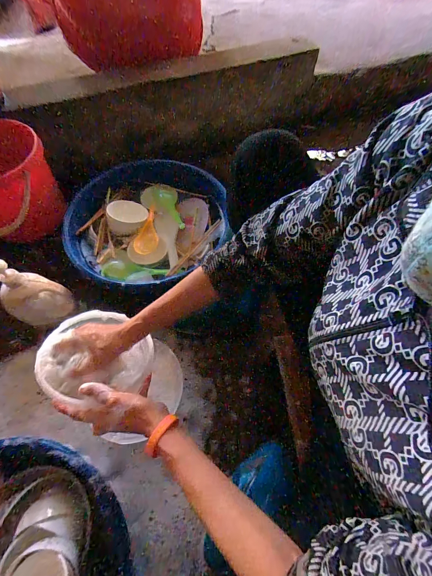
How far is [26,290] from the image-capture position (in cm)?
60.4

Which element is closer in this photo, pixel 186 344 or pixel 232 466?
pixel 232 466

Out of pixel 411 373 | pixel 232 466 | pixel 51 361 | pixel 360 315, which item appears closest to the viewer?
pixel 411 373

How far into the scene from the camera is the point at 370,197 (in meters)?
0.239

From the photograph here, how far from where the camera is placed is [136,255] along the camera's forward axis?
0.730m

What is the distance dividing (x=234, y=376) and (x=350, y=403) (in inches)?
7.18

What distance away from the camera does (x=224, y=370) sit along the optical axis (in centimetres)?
39.8

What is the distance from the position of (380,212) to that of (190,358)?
0.990 feet

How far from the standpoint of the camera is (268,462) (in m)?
0.332

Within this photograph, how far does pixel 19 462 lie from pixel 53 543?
14.3 cm

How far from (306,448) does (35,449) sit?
1.553 ft

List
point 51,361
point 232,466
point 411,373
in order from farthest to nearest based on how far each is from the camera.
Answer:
point 51,361
point 232,466
point 411,373

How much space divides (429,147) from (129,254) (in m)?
0.664

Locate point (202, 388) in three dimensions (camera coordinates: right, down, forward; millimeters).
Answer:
(-19, 146, 391)

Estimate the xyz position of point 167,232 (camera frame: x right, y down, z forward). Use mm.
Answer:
(-141, -160, 779)

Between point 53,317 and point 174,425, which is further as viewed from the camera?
point 53,317

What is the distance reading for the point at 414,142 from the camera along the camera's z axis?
0.203 metres

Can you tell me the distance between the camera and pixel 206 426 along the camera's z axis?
368 millimetres

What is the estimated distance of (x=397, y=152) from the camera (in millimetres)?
214

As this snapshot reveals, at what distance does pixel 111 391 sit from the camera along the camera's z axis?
38.0 centimetres

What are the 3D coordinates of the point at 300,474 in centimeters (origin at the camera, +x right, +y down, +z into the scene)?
(9.8, 21.6, 31.4)

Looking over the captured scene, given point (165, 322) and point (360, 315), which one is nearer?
point (360, 315)

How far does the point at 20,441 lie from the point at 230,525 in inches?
16.50
